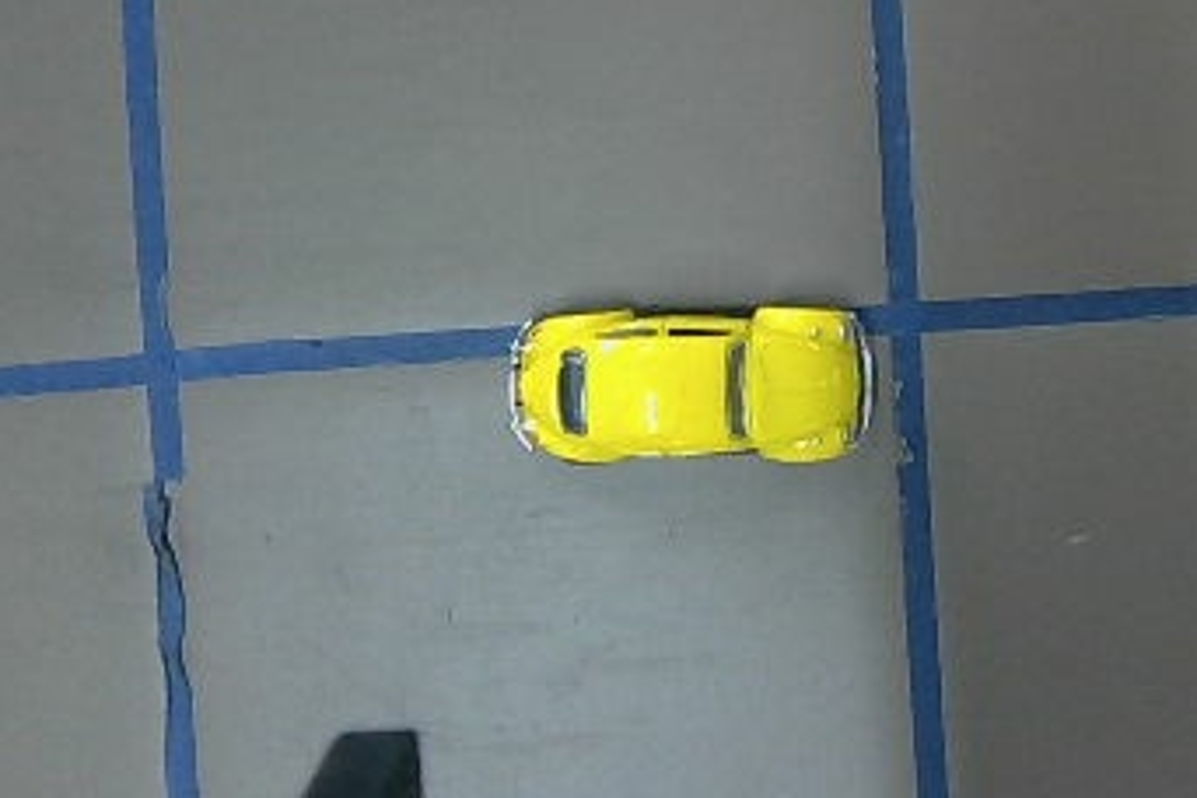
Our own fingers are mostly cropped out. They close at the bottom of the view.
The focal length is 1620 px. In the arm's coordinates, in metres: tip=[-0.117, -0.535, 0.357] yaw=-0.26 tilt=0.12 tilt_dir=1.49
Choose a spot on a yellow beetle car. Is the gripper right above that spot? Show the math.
Yellow beetle car: at (610, 383)
Spot straight below the gripper: (846, 392)
Error right in the image ≈ -0.071 m
Error up in the image ≈ 0.005 m
Image right, in the arm's axes = (cos(yaw), sin(yaw)) = (cos(-0.26), sin(-0.26)) = (0.966, -0.257)
Image up, in the arm's axes = (-sin(yaw), cos(yaw)) = (0.257, 0.966)
Move = error right × image right + error up × image up = -0.071 × (0.966, -0.257) + 0.005 × (0.257, 0.966) = (-0.067, 0.023) m
New position = tip + move = (-0.117, -0.535) + (-0.067, 0.023) = (-0.184, -0.512) m
Distance to move = √((-0.067)² + 0.023²) = 0.071 m
Lined up (within 0.02 m)? 0.071 ≥ 0.02, so no
